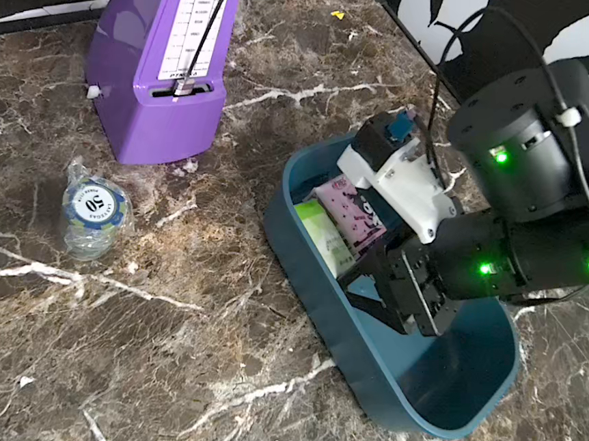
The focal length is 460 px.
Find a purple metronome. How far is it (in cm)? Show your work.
Position in the image: (158, 50)
Endpoints: (108, 4), (232, 22)
Size in the image = sqrt((232 - 108)^2 + (22 - 4)^2) = 125 px
True size: about 9.9 cm
Distance from the camera = focal length * true size / size in the image = 460 * 9.9 / 125 = 36.4 cm
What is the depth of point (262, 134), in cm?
47.9
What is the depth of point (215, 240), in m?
0.40
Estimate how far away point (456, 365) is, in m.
0.43
